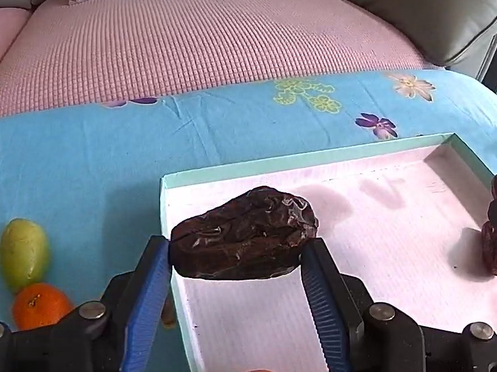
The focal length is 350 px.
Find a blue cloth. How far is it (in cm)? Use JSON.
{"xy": [45, 161], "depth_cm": 27.4}
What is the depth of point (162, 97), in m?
0.365
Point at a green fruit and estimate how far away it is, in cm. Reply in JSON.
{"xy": [23, 253], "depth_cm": 18.3}
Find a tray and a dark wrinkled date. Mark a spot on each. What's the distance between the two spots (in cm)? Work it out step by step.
Tray: pixel (401, 209), depth ≈ 26.2 cm
Dark wrinkled date: pixel (253, 238), depth ≈ 11.6 cm
Gap in the image plane ≈ 13.4 cm
Depth gap = 26.2 - 11.6 = 14.6 cm
Distance = √(gap in the image plane² + depth gap²) = √(13.4² + 14.6²) = 19.8 cm
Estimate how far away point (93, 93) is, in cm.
38.1
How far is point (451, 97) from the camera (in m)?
0.420
